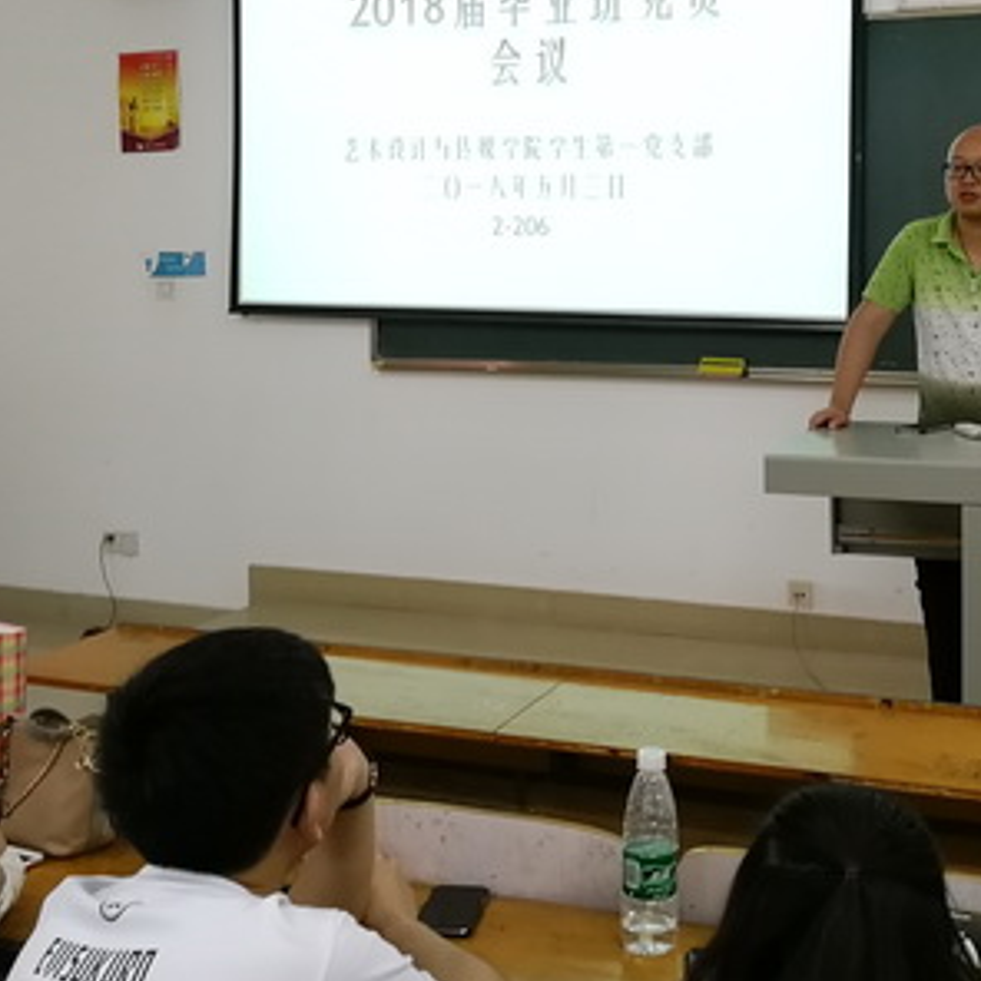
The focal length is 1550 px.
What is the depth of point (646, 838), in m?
1.770
